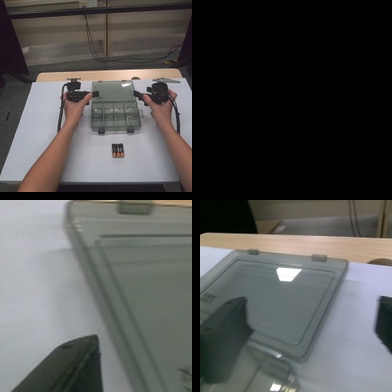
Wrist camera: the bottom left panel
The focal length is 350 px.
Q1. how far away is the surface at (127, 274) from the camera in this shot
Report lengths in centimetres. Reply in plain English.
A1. From the viewpoint of this photo, the surface at (127, 274) is 20.3 centimeters away.

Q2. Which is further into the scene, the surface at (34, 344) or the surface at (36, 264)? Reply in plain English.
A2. Of the pair the surface at (34, 344) and the surface at (36, 264), the one farther out is the surface at (36, 264).

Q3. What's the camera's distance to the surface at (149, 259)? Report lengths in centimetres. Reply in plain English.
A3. The surface at (149, 259) lies at roughly 21.6 centimeters from the camera.

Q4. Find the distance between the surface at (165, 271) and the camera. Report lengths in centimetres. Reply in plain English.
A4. The photo places the surface at (165, 271) at a depth of 21.3 centimeters.

